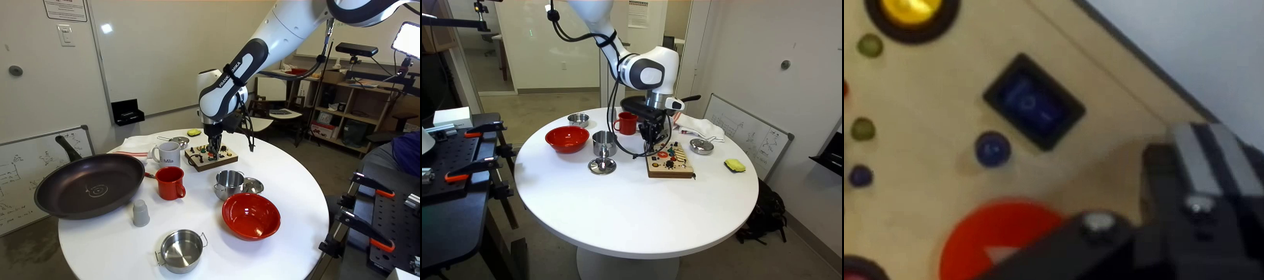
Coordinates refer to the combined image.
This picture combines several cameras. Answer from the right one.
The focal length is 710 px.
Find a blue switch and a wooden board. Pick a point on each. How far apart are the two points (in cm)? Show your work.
Blue switch: pixel (1035, 102), depth ≈ 16.8 cm
Wooden board: pixel (921, 158), depth ≈ 17.3 cm
Gap in the image plane ≈ 3.1 cm
Depth gap = 17.3 - 16.8 = 0.5 cm
Distance = sqrt(gap in the image plane^2 + depth gap^2) = sqrt(3.1^2 + 0.5^2) = 3.1 cm
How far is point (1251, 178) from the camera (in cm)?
14.3
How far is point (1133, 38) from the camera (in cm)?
19.1
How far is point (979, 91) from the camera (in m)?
0.17
